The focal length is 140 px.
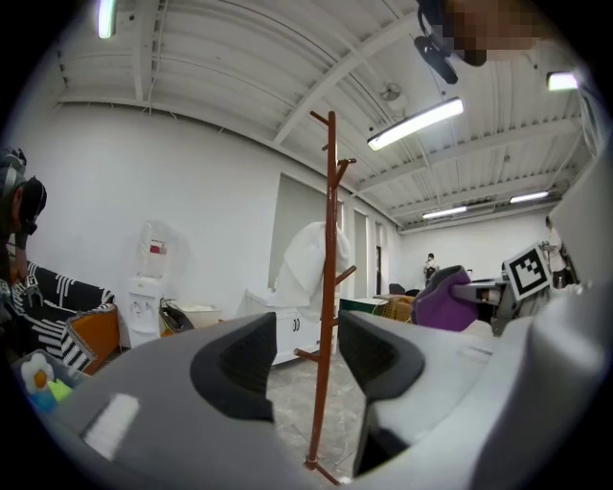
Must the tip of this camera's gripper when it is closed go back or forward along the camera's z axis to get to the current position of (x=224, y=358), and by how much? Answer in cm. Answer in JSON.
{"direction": "back", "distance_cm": 5.6}

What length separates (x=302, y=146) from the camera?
1.900 meters

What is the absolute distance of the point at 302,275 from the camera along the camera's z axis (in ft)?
1.172

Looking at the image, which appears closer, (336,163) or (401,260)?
(336,163)

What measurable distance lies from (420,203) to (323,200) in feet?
8.612

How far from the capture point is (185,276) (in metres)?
1.093

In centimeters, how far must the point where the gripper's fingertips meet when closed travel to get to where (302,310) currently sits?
32.3

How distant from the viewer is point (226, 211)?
55.51 inches

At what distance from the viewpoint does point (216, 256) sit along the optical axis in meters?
1.305

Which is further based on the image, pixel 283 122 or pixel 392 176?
pixel 392 176

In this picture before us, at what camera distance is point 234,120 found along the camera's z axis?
4.382 feet

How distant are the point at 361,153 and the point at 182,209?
2445mm

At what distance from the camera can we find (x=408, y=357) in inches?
1.93

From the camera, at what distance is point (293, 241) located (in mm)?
442

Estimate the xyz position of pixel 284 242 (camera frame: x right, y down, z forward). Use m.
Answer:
(-0.311, -0.012, 1.839)

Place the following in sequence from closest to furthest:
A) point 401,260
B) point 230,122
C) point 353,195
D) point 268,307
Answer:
point 268,307
point 230,122
point 353,195
point 401,260

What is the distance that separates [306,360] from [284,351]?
1.382 feet

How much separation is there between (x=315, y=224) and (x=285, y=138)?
1971mm

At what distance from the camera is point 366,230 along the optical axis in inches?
132.05

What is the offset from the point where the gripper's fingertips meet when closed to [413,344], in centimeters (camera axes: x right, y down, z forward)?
(4.4, -0.3, -5.6)

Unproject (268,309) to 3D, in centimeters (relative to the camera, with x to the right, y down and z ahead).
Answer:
(-33.3, 54.7, 110.7)

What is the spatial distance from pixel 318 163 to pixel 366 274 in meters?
2.521

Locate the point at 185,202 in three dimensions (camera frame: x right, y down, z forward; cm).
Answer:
(-123.1, -41.1, 114.9)

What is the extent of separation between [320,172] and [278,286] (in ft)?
7.283

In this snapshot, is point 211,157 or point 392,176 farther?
point 392,176

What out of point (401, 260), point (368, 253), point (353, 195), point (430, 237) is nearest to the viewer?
point (353, 195)

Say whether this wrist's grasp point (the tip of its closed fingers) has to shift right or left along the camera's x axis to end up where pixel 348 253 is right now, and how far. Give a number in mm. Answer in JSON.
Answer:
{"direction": "right", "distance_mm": 111}
